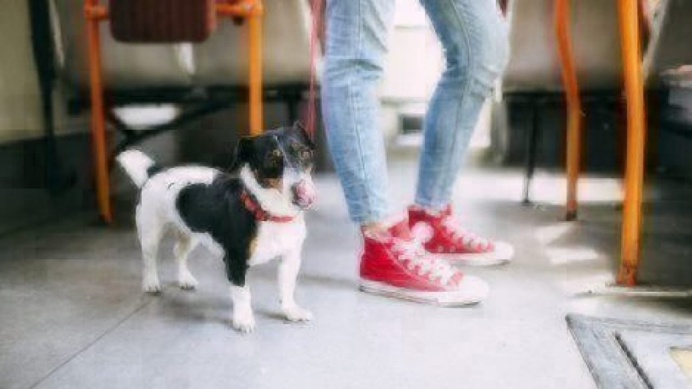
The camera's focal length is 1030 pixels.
Tip to tip, the white rubber sole seen at (441, 298) measures about 0.25 metres.
The longest measurement of the red high-top sneaker seen at (413, 272) is around 0.26 metres.
The width of the red high-top sneaker seen at (413, 272) is 0.11 metres.
